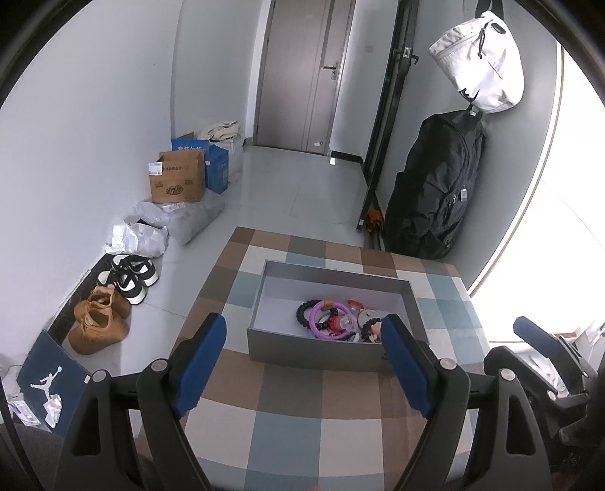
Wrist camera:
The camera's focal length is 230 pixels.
| the spot at 256,79 camera distance (centimetres) | 186.1 |
| the spot at 442,253 range from camera (centimetres) | 56.0 |
| sensor-to-spot at 315,374 distance (centimetres) | 22.7 |
| closer: the spot at 179,227 or the spot at 359,339 | spot at 359,339 |
| sensor-to-spot at 345,118 distance (centimetres) | 209.1 |
